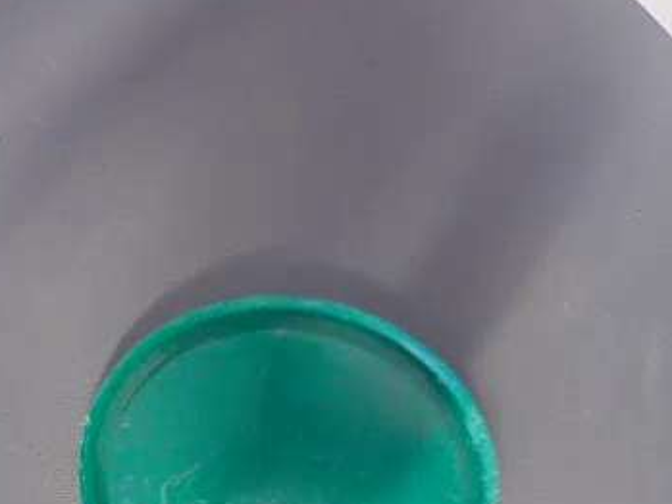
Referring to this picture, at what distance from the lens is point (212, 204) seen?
109mm

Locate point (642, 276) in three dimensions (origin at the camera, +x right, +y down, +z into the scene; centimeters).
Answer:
(7.7, 0.5, 11.4)

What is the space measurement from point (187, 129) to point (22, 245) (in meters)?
0.047

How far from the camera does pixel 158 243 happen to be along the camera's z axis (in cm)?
10.7

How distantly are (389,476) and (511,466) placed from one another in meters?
0.028

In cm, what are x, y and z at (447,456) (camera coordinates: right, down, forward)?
(2.3, 4.2, 10.4)

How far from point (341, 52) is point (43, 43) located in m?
0.080

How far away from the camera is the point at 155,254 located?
10.7 cm

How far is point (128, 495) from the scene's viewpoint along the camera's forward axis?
0.318ft

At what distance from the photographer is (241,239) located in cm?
10.9

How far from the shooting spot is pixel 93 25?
0.113m

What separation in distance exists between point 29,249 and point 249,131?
5.7 centimetres

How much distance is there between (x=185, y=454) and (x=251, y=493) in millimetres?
15

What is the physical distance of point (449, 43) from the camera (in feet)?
0.390

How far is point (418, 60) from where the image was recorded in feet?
0.385

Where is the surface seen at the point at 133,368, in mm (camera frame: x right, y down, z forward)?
(-39, 23, 99)

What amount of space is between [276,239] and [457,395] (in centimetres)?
4.7

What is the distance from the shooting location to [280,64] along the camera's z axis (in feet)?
0.376
